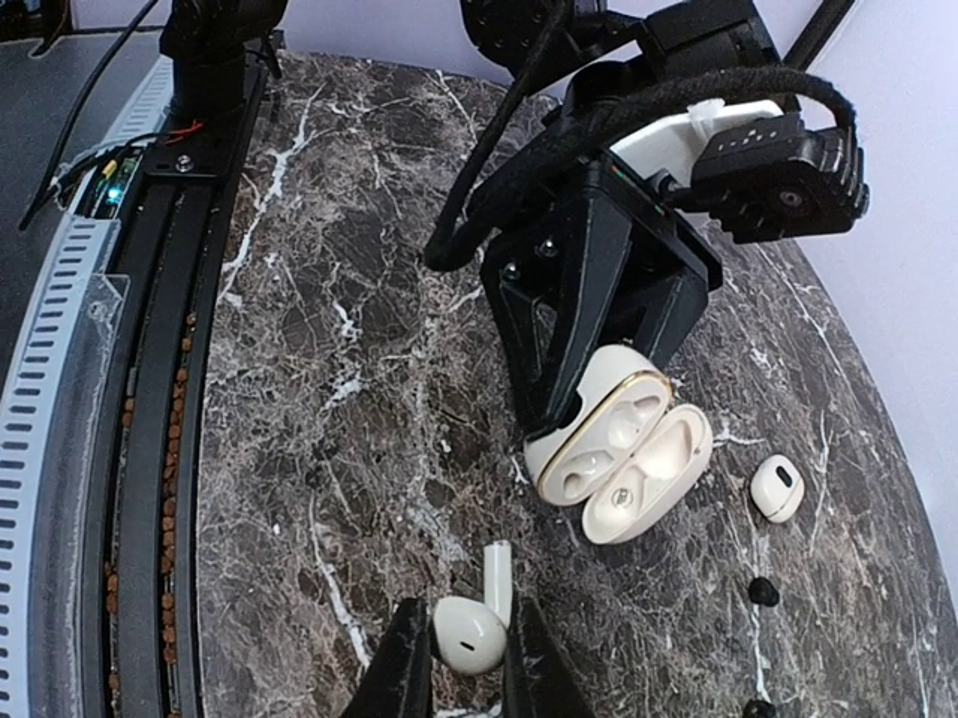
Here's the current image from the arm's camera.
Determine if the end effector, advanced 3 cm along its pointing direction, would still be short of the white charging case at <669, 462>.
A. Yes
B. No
A. Yes
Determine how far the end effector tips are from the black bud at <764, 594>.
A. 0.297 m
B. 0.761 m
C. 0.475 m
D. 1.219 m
A. 0.297 m
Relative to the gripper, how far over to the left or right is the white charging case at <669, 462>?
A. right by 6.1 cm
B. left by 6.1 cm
A. right by 6.1 cm
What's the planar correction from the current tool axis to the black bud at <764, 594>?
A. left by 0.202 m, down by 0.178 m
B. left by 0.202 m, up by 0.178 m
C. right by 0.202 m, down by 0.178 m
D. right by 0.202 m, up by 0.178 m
C. right by 0.202 m, down by 0.178 m
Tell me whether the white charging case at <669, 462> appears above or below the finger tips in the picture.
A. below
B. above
B. above
